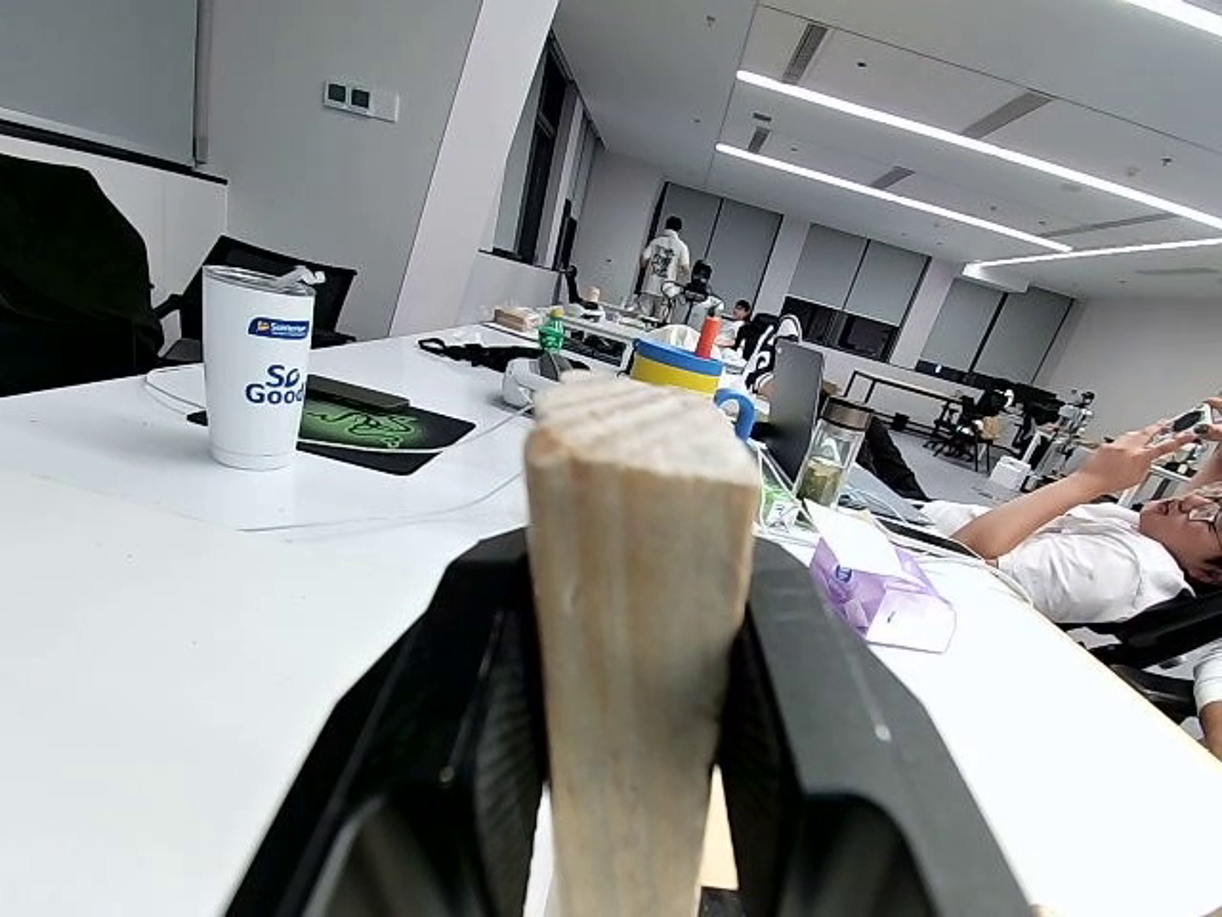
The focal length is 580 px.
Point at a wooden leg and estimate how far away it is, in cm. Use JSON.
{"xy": [640, 612], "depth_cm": 6.5}
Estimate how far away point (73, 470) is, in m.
0.457
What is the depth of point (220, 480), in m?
0.504
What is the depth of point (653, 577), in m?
0.064
